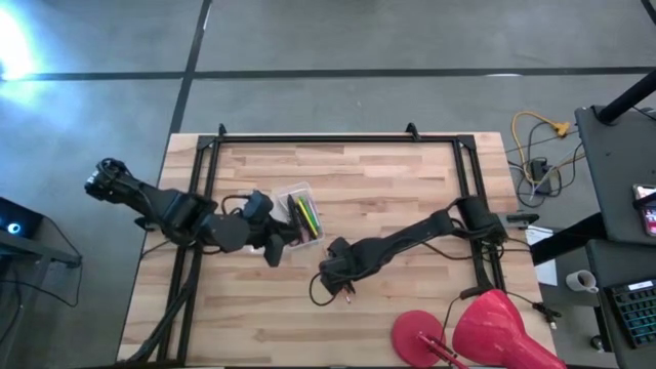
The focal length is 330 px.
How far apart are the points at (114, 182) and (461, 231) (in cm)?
69.2
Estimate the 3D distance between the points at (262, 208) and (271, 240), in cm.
6.5
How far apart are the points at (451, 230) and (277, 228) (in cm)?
35.4
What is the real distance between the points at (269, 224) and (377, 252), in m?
0.248
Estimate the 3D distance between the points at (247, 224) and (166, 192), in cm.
15.8
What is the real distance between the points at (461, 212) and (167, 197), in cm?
59.5
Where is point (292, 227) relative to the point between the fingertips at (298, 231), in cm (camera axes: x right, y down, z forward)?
-1.4, -0.9, -0.1
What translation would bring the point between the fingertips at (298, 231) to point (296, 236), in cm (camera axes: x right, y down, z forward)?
-0.3, 0.8, -2.1
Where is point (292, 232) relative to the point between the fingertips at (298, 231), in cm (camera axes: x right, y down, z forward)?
-1.0, -0.2, -3.2
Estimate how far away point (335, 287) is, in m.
0.879
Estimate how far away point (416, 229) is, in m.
0.699
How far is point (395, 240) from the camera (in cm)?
72.0
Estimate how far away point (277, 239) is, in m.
0.605
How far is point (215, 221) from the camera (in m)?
0.537
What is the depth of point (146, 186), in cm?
61.3
